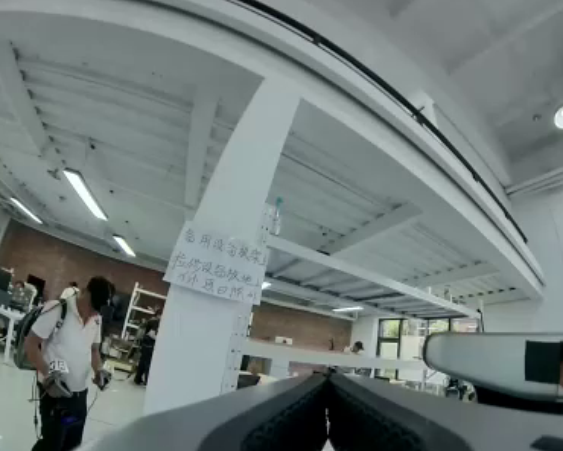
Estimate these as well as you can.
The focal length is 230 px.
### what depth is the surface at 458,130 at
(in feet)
10.7

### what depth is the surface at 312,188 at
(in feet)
7.3

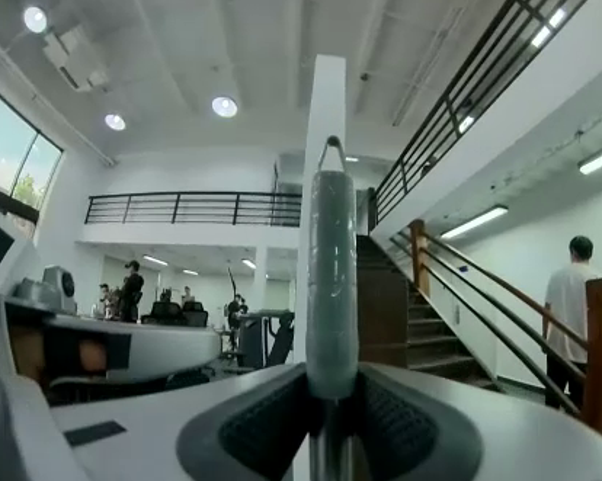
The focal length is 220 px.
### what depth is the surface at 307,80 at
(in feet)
13.6

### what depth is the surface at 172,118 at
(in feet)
16.9

